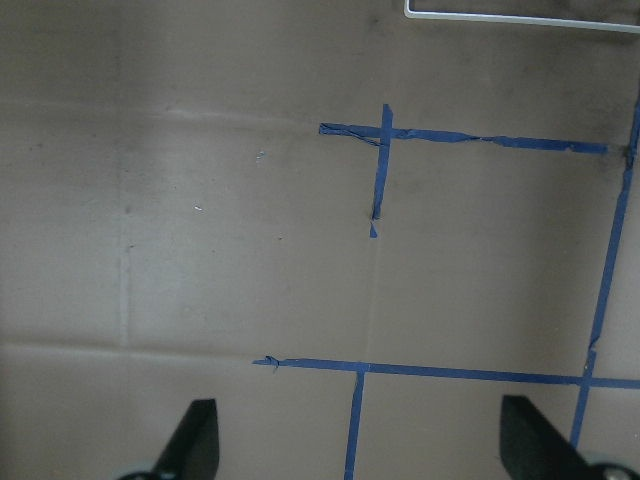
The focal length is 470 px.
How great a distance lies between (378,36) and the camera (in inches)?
16.84

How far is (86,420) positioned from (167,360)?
116 millimetres

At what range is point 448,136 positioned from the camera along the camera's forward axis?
0.45 meters

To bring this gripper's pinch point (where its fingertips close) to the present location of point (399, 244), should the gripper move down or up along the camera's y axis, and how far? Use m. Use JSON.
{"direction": "up", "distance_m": 0.053}

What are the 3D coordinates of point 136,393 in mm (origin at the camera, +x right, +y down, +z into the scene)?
(-198, 164, 495)

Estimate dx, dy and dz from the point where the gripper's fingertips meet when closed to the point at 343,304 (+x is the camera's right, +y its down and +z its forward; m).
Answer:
(0.010, 0.008, 0.316)

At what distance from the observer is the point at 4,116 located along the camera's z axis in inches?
17.33

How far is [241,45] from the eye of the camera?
1.408 ft

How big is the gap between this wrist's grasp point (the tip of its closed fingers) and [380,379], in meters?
0.35

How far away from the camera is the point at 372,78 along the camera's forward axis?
43.5 cm

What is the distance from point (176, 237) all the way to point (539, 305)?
14.74 inches

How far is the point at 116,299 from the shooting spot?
18.70 inches

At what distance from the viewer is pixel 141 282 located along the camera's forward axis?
472mm

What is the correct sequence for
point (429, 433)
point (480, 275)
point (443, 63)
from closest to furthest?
point (443, 63) → point (480, 275) → point (429, 433)

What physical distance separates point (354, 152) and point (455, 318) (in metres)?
0.20

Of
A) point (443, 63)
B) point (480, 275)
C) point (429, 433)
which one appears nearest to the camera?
point (443, 63)

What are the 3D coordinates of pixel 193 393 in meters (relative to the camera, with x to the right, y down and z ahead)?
(-0.137, 0.163, 0.495)

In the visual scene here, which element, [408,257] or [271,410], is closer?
[408,257]

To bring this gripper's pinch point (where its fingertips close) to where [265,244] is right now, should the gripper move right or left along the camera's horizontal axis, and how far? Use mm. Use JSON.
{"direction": "left", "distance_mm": 68}

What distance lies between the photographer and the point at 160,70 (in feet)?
1.42

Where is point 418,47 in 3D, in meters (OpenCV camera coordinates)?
(0.089, -0.178, 0.430)

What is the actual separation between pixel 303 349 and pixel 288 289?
67mm

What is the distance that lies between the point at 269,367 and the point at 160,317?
124 millimetres

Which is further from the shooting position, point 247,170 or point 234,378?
point 234,378

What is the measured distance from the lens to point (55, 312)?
0.48 metres

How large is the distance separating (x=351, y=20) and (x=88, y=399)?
0.47 m

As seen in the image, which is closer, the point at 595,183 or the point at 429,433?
the point at 595,183
